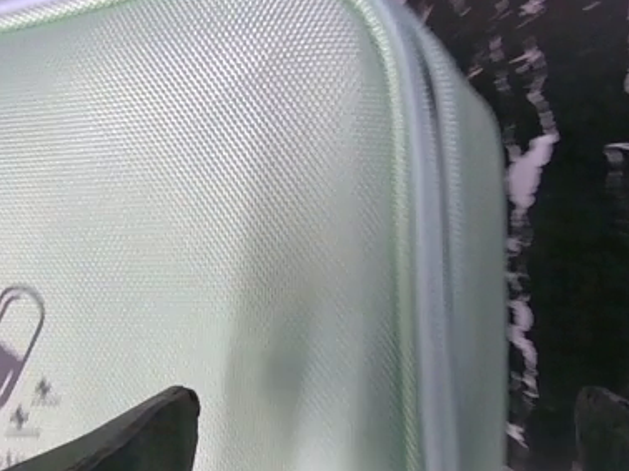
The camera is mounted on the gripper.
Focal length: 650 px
how far ahead of the gripper tips is the kit at (192, 248) along its axis
A. 8.5 centimeters B. 4.4 centimeters
B

Quick one: lateral offset from the jaws to the kit at (192, 248)?
A. right 5.2 centimeters B. left 5.2 centimeters
B

